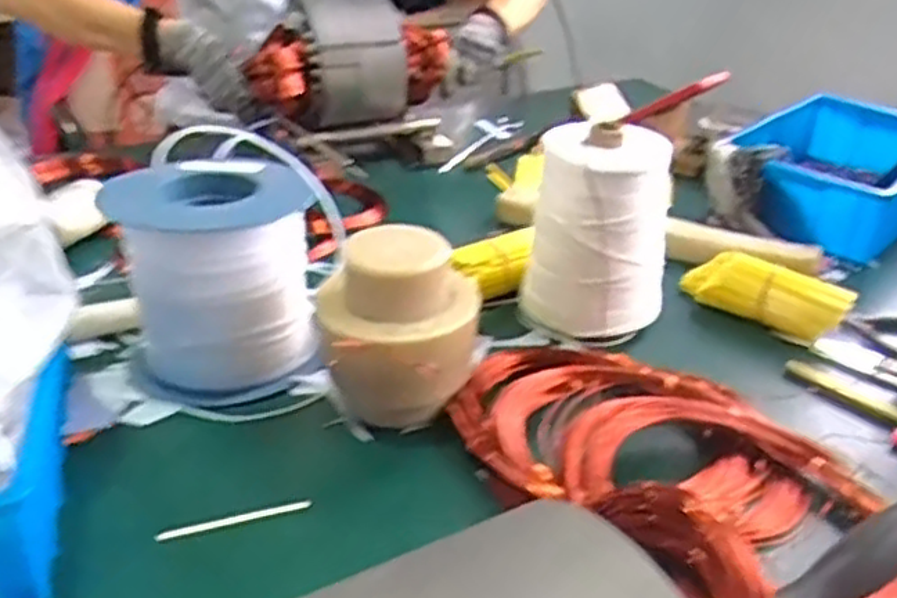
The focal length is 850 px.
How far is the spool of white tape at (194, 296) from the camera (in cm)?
63.6
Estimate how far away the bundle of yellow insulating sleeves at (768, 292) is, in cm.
75.3
